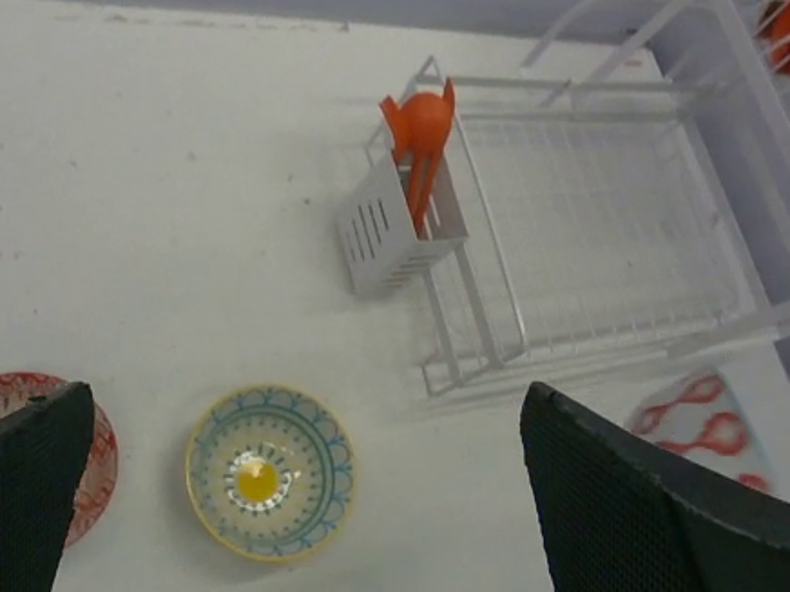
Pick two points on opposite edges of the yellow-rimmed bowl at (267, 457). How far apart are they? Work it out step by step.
Physical size ≈ 12.0 cm
Edge pixels: (270, 386), (270, 560)
Size in pixels = 560 - 386 = 174 px
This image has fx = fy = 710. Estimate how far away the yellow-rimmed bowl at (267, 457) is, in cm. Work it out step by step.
Distance = focal length * physical size / size in pixels = 710 * 12.0 / 174 = 49.0 cm
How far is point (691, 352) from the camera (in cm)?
70.5
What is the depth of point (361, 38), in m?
0.739
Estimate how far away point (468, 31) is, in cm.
84.9
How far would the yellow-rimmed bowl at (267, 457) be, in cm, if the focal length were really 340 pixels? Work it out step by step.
Distance = focal length * physical size / size in pixels = 340 * 12.0 / 174 = 23.4 cm
